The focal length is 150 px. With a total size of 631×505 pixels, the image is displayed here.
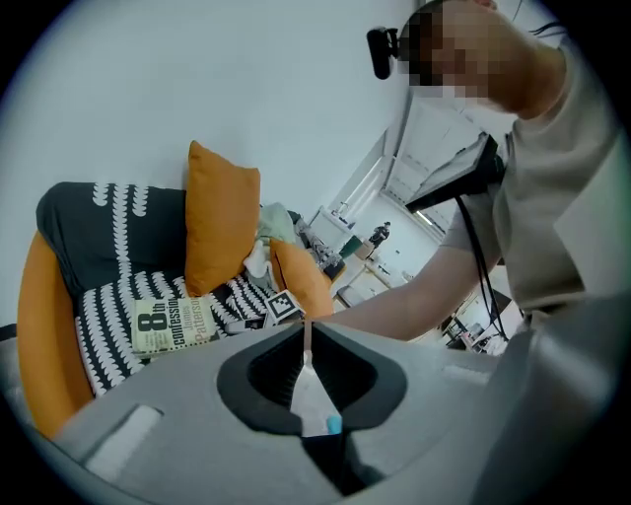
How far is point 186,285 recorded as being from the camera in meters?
0.466

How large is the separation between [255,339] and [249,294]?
66.6 cm

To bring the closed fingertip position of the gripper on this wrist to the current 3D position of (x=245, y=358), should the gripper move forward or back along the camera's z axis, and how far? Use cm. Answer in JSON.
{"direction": "back", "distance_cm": 5.2}

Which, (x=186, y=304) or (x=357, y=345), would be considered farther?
(x=186, y=304)

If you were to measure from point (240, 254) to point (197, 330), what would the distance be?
372 millimetres

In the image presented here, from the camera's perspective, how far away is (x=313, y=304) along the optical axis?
731 millimetres

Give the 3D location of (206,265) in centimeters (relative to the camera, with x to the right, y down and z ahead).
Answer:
(-40.0, 5.5, 47.3)

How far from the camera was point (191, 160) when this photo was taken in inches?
13.39

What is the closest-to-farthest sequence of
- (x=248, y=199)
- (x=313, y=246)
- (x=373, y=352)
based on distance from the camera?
(x=373, y=352) → (x=248, y=199) → (x=313, y=246)

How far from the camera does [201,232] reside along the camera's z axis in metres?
0.432

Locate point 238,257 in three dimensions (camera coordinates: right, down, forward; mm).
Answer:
(-357, 32, 637)

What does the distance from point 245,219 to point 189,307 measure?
1.358 feet

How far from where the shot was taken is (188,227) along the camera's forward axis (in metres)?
0.421

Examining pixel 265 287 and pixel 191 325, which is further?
pixel 265 287

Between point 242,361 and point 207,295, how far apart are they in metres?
0.613

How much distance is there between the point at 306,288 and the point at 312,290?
0.150ft

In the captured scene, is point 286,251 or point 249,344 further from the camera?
point 286,251

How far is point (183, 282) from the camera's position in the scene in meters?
0.471

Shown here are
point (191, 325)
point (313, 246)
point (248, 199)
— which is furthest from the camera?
point (313, 246)

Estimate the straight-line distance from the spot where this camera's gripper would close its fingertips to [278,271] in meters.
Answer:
0.679

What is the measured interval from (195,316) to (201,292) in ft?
0.391

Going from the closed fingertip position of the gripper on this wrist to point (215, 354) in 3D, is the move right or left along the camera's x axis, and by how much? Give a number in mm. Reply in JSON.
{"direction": "left", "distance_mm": 58}

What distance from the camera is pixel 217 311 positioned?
483 millimetres

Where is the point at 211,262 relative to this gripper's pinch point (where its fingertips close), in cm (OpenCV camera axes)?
(-39.5, -0.9, 37.6)

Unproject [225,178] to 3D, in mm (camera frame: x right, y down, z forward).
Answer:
(-322, -260, 451)

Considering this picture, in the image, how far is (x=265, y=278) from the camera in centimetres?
75.6

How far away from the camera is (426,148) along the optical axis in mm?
2361
